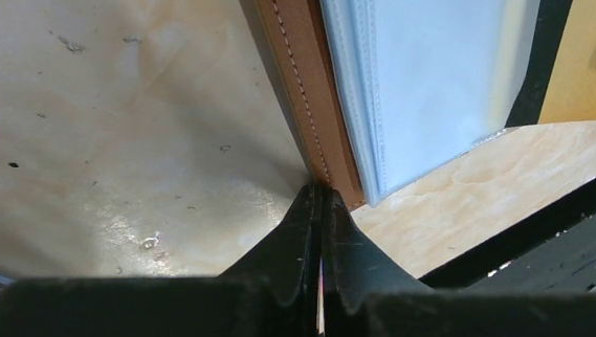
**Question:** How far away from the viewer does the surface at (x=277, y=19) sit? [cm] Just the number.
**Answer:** 10.0

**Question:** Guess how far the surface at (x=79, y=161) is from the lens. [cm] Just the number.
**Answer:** 11.1

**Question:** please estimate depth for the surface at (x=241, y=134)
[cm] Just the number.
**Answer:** 12.4

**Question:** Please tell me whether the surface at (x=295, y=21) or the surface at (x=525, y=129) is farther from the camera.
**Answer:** surface at (x=525, y=129)

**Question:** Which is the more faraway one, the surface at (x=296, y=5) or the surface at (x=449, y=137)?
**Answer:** surface at (x=449, y=137)

